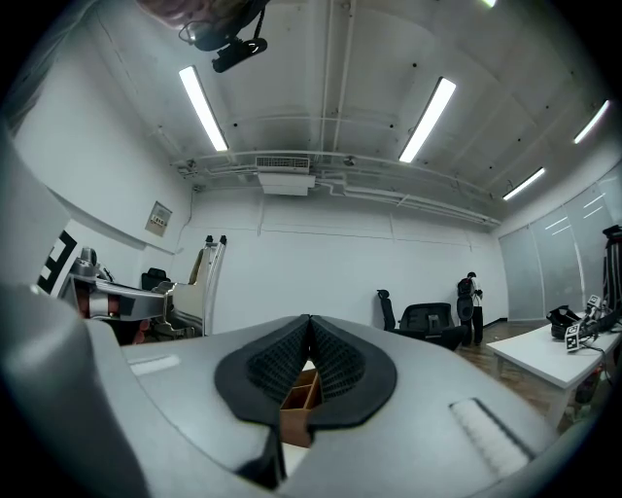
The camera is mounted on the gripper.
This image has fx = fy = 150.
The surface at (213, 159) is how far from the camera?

586.9 centimeters

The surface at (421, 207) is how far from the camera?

614.9 centimeters

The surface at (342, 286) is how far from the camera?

589.7 centimeters

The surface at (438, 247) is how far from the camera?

639.0 centimeters

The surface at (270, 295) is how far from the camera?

583.7 centimeters

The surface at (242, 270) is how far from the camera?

616.1 centimeters

